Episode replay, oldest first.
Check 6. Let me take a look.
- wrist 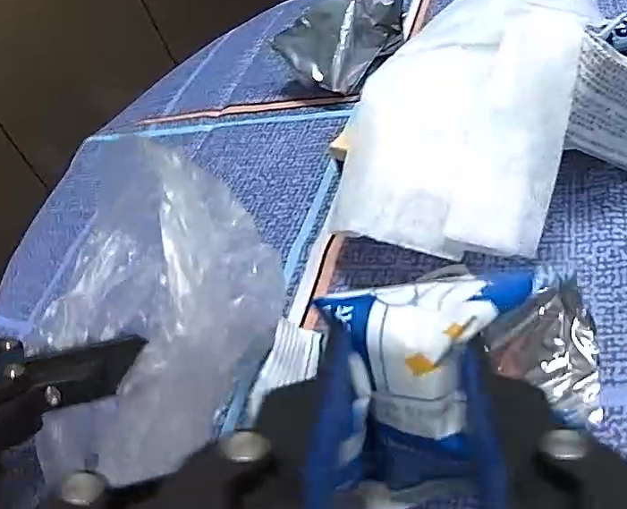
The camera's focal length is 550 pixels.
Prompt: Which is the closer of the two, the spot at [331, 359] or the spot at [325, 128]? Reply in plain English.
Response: The spot at [331, 359] is closer to the camera.

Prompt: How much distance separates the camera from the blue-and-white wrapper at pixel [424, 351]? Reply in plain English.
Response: Looks like 113 millimeters.

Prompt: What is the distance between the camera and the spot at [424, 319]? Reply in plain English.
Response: 116 millimeters.

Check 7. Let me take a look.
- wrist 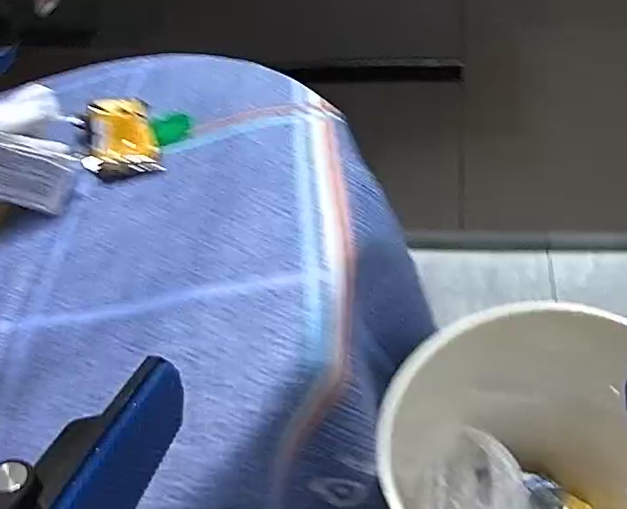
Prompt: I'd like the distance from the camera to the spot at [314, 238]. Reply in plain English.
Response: Approximately 265 millimeters.

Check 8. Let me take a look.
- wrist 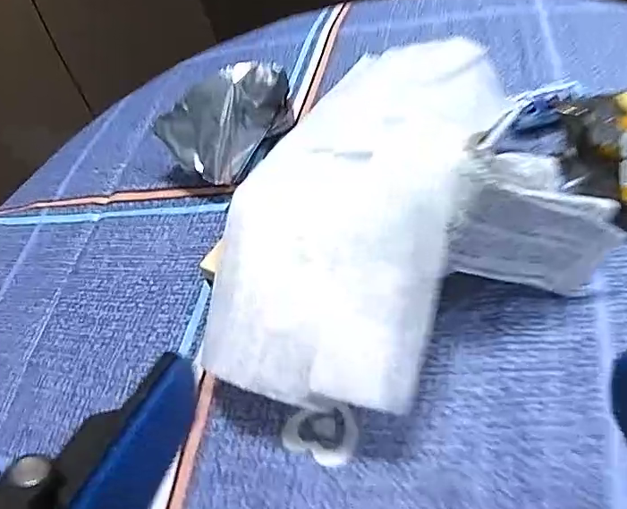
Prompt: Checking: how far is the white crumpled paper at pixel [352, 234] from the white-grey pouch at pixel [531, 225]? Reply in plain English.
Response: Looks like 55 millimeters.

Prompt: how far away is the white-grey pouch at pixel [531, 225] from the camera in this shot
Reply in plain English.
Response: Close to 159 millimeters.

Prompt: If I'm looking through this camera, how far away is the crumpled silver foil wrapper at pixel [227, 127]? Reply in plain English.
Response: Looks like 269 millimeters.

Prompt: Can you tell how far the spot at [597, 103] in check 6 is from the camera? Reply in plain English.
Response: 162 millimeters or so.

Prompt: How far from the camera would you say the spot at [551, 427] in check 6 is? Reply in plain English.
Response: It's 83 millimeters away.

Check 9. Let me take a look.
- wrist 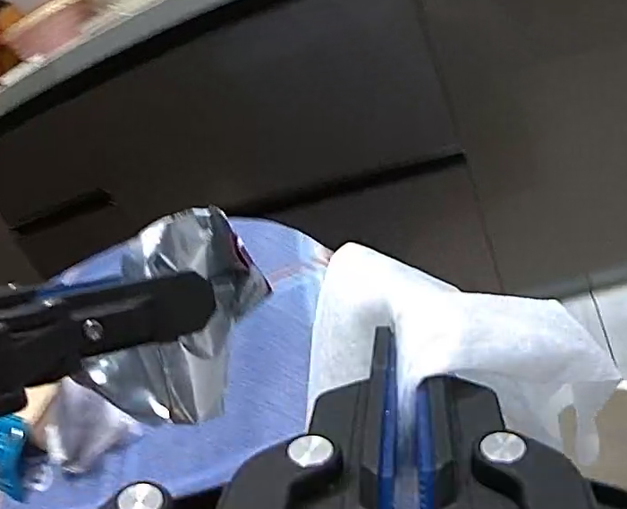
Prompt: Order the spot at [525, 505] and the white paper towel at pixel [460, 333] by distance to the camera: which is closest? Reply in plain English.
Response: The spot at [525, 505], I think.

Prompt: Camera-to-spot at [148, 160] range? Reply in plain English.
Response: Close to 984 millimeters.

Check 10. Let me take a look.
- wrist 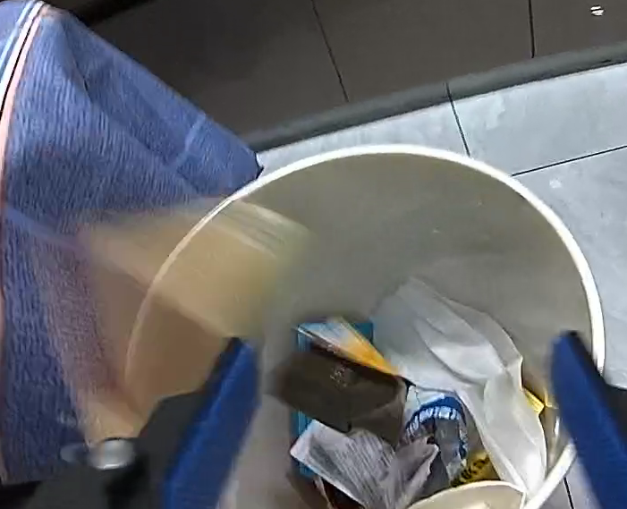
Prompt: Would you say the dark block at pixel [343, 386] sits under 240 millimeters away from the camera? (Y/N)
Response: N

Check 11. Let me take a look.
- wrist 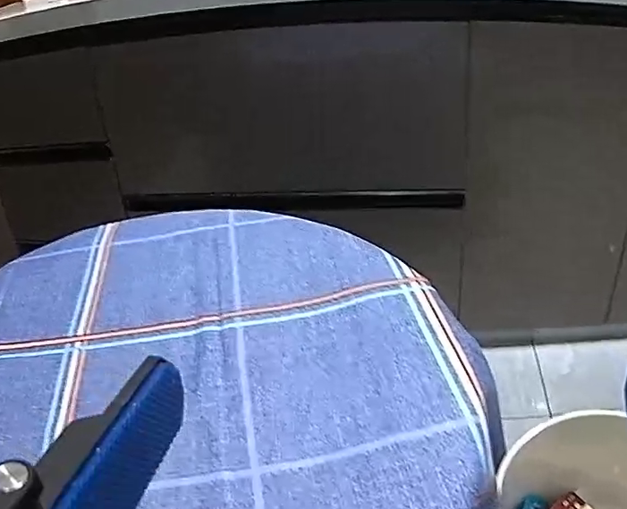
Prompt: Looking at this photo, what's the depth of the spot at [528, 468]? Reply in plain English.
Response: Maybe 467 millimeters.

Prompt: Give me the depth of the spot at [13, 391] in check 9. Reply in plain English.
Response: About 109 millimeters.

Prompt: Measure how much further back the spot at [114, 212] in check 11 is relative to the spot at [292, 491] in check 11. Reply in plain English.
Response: 770 millimeters behind.

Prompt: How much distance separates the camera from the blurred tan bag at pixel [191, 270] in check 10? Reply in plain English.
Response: 261 millimeters or so.

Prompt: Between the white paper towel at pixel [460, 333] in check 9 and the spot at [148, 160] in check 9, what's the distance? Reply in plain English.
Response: 951 millimeters

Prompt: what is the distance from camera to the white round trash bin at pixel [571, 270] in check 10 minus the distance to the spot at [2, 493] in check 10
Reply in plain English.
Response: Something like 112 millimeters.

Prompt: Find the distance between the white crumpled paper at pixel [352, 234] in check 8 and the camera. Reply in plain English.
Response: I'd estimate 167 millimeters.

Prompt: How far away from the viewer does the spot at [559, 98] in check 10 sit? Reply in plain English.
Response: Approximately 853 millimeters.

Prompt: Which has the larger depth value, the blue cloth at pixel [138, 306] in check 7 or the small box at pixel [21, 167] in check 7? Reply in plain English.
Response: The small box, it's more distant.

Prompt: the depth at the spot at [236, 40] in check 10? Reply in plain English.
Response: About 820 millimeters from the camera.

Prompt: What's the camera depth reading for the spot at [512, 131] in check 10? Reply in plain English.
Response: About 851 millimeters.

